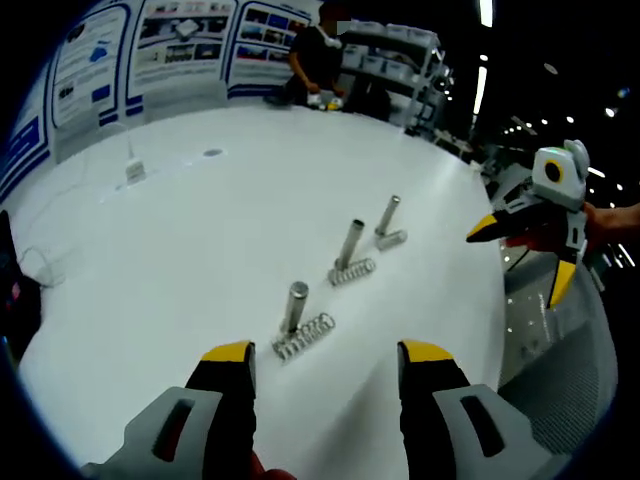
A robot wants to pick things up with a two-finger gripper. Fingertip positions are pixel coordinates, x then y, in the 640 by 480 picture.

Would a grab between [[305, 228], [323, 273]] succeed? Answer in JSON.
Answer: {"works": false, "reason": "misses"}

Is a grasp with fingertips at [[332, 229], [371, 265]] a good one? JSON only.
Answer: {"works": true}

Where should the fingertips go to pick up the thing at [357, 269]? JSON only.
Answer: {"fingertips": [[328, 259], [372, 246]]}

